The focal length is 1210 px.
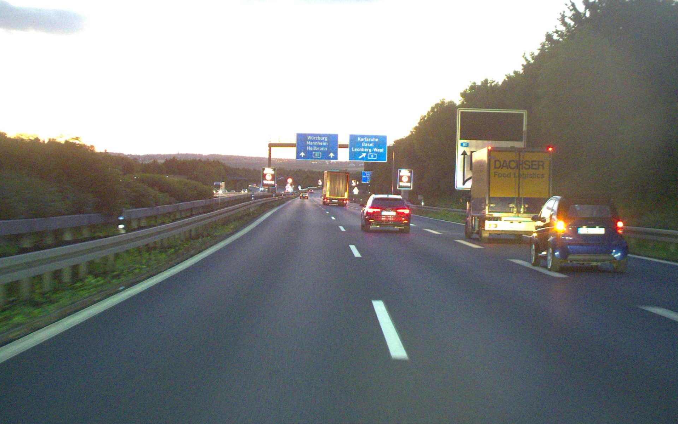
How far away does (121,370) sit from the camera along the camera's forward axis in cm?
1061

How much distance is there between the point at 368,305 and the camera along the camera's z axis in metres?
16.8

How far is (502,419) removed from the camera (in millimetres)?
8384

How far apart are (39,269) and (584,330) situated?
275 inches

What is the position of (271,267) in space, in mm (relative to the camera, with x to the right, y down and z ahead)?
(-1384, 1136, 24838)

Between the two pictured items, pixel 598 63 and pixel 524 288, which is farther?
pixel 598 63

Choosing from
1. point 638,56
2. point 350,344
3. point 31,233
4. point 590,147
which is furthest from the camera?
point 590,147

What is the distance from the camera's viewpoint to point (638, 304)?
17185 mm

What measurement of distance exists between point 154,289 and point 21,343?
254 inches

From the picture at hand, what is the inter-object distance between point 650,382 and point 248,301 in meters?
8.15

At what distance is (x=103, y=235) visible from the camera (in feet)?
70.8

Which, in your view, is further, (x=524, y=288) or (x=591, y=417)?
(x=524, y=288)

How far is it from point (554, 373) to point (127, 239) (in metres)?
12.6

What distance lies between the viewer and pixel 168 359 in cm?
1119

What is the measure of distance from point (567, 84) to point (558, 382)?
56.6 meters

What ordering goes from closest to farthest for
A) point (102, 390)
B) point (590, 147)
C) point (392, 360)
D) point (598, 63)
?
1. point (102, 390)
2. point (392, 360)
3. point (598, 63)
4. point (590, 147)

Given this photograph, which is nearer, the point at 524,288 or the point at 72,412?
the point at 72,412

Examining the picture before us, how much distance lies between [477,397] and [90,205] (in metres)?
12.4

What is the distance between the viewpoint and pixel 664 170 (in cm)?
5241

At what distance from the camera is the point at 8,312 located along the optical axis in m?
15.3

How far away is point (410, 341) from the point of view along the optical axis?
1270 centimetres

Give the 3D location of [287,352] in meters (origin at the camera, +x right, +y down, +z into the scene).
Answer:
(-0.50, 1.36, 11.81)

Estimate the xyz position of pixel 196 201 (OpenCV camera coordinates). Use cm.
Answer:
(-422, -32, 3585)
